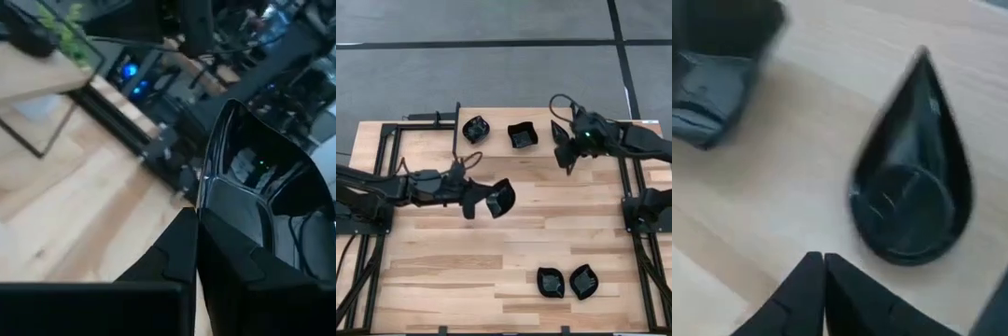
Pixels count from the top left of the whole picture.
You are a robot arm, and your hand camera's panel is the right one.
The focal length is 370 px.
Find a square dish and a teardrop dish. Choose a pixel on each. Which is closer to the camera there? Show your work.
Square dish: pixel (681, 61), depth ≈ 21.8 cm
Teardrop dish: pixel (911, 186), depth ≈ 15.6 cm
Comparison: 15.6 < 21.8
Closer: teardrop dish
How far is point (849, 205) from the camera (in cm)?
17.8
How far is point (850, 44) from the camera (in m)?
0.21
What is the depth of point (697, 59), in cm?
21.6
